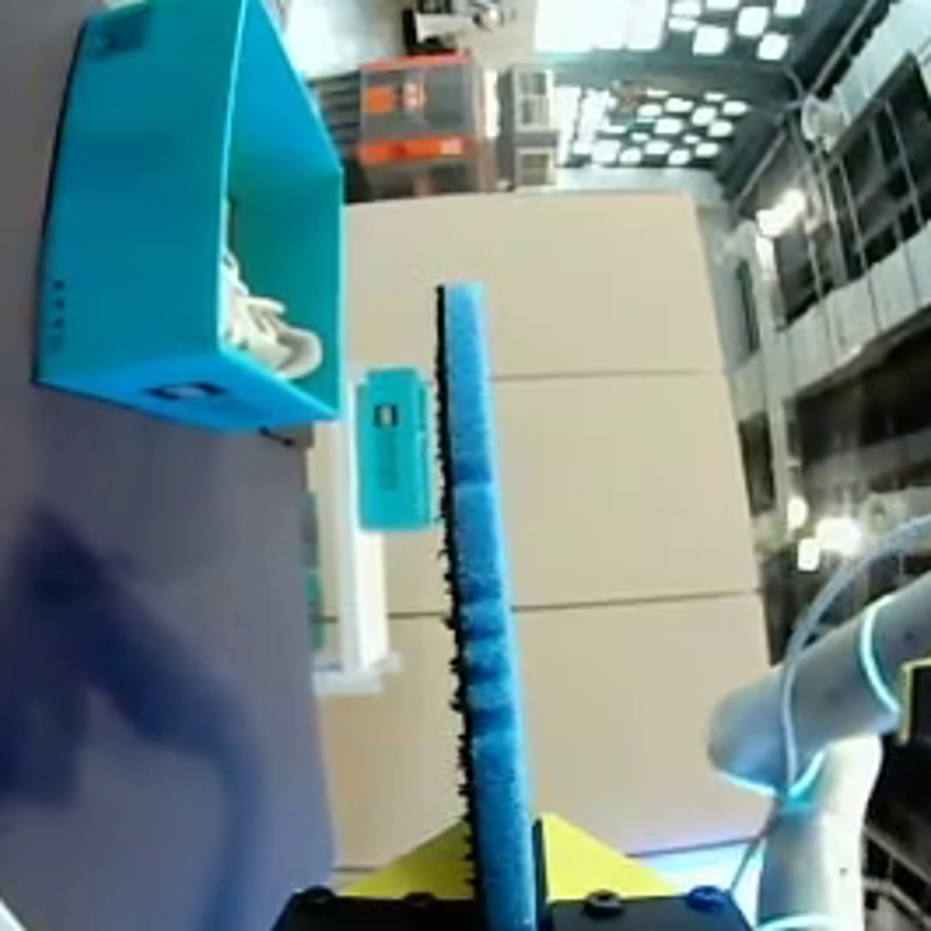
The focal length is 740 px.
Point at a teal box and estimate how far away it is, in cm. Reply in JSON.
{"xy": [393, 397], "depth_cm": 180.3}
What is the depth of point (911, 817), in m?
5.460
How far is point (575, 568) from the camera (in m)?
2.385
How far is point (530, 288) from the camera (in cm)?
258.7
